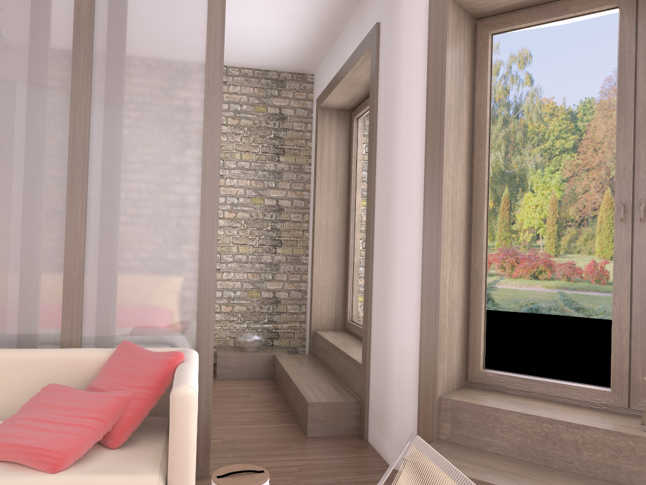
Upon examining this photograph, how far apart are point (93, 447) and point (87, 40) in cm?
208

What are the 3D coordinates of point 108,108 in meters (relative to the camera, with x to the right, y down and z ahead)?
(-1.17, -0.73, 3.04)

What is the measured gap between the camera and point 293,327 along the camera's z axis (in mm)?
6106

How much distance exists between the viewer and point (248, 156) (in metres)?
6.02

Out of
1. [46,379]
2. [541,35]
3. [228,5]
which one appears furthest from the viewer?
[228,5]

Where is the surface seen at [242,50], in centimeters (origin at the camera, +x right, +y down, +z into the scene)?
(-79, -189, 551)

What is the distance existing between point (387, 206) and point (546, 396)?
145cm

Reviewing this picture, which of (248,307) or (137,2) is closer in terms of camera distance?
(137,2)

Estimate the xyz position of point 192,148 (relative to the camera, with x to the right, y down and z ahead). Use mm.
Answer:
(-734, -525, 3137)

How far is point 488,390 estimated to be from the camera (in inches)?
132

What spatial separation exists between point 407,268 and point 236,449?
159cm

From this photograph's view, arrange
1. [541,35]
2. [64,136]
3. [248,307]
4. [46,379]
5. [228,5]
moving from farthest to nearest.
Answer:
1. [248,307]
2. [228,5]
3. [541,35]
4. [64,136]
5. [46,379]

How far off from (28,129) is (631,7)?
3.28m

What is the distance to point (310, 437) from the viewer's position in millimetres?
3858

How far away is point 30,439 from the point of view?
6.91 feet

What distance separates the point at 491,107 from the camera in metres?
3.42

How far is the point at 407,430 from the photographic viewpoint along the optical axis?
3287 millimetres

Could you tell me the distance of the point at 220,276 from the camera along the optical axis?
19.5ft

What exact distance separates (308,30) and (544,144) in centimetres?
260

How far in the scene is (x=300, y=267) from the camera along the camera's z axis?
613cm

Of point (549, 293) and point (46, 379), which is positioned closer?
point (46, 379)

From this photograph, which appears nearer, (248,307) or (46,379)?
(46,379)

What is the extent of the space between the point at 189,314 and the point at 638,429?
2.34 m
